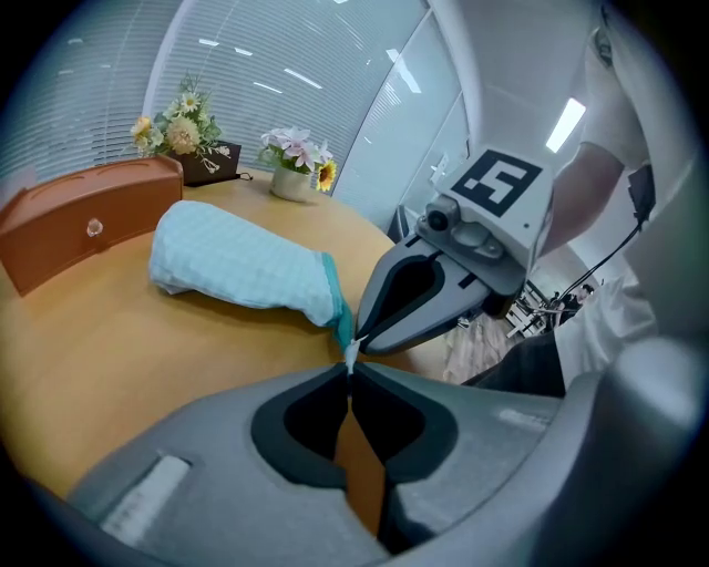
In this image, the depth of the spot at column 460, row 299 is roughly 10.7 cm.
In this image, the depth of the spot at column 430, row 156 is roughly 173.8 cm.
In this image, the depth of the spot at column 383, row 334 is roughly 12.2 cm.
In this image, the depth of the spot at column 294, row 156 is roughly 32.9 cm.
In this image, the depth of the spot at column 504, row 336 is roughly 263.4 cm.
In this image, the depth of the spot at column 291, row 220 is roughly 32.2 cm.
